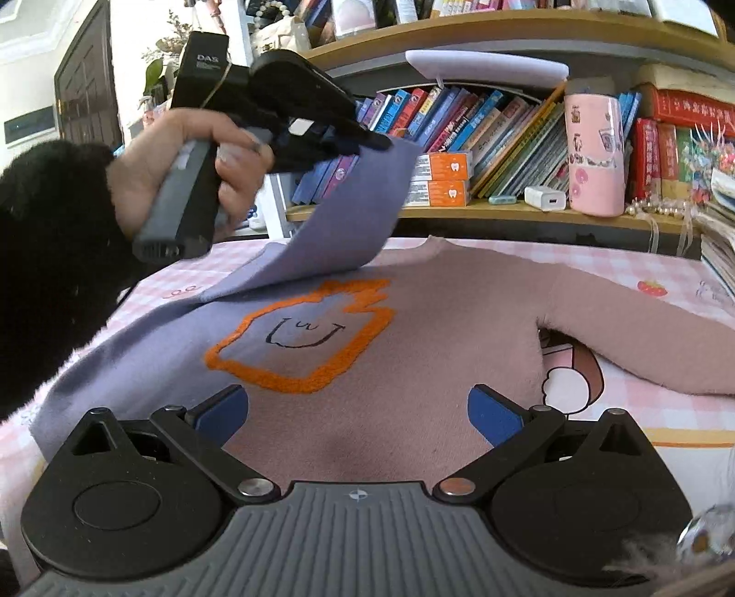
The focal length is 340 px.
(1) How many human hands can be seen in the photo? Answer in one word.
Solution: One
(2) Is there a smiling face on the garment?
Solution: Yes, there is.
(3) Please determine how far apart point (x=489, y=373) and the sweater seen at (x=413, y=367) are. [mm] No need to be exact.
Solution: 50 mm
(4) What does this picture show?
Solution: A hand holding a black gripper device lifts part of a garment with an orange-outlined design on a pink checkered table, with shelves of books behind it.
